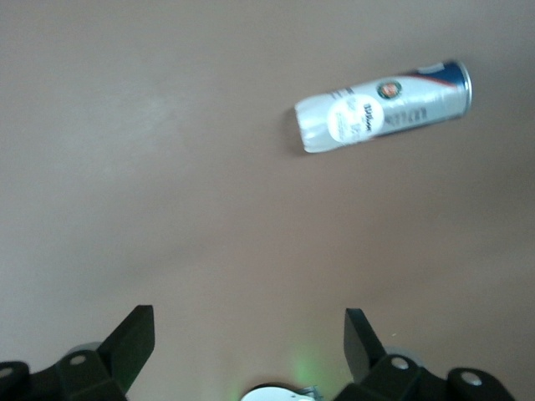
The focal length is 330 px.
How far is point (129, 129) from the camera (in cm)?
49.7
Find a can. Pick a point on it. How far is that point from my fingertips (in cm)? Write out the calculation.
Where the fingertips would meet: pixel (249, 326), depth ≈ 16.4 cm
Can: pixel (433, 93), depth ≈ 39.1 cm
Ahead = object depth − fingertip depth = 39.1 − 16.4 = 22.7 cm
Right of the fingertips ≈ 20.9 cm
Down from the fingertips ≈ -19.6 cm
Total distance = √(ahead² + right² + down²) = √(22.7² + 20.9² + (-19.6)²) = 36.6 cm
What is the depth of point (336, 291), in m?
0.587
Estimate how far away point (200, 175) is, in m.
0.519
